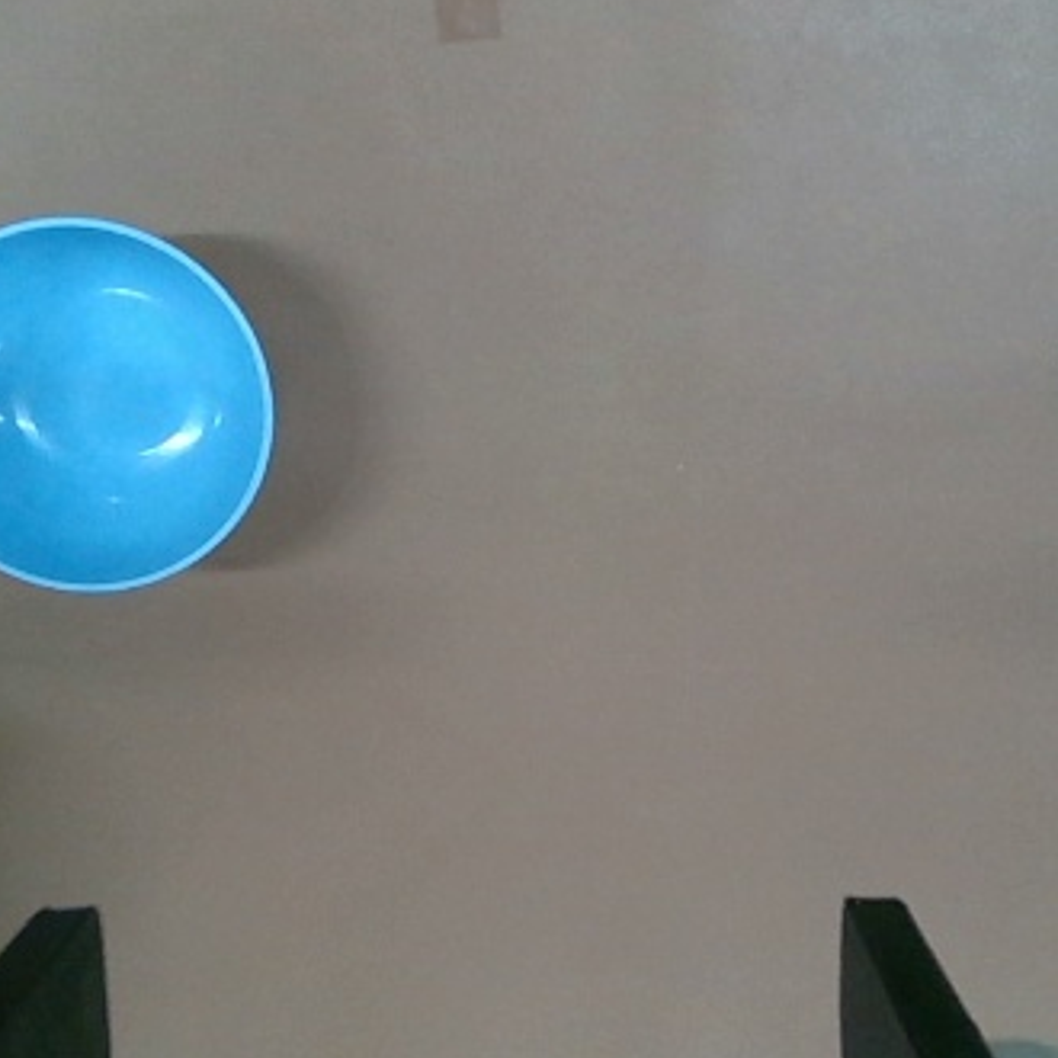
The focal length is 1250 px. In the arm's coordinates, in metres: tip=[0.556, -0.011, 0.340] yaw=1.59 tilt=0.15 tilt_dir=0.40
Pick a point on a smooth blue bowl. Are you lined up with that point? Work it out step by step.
Smooth blue bowl: at (81, 408)
Going straight down, the gripper lands at: (484, 420)
Gap right in the image ≈ -0.157 m
Gap up in the image ≈ 0.012 m
Image right, in the arm's axes = (cos(yaw), sin(yaw)) = (cos(1.59), sin(1.59)) = (-0.019, 1.000)
Image up, in the arm's axes = (-sin(yaw), cos(yaw)) = (-1.000, -0.019)
Move = gap right * image right + gap up * image up = -0.157 * (-0.019, 1.000) + 0.012 * (-1.000, -0.019) = (-0.009, -0.157) m
New position = tip + move = (0.556, -0.011) + (-0.009, -0.157) = (0.547, -0.168) m
Distance to move = sqrt((-0.009)^2 + (-0.157)^2) = 0.157 m
Lined up (within 0.02 m)? 0.157 >= 0.02, so no
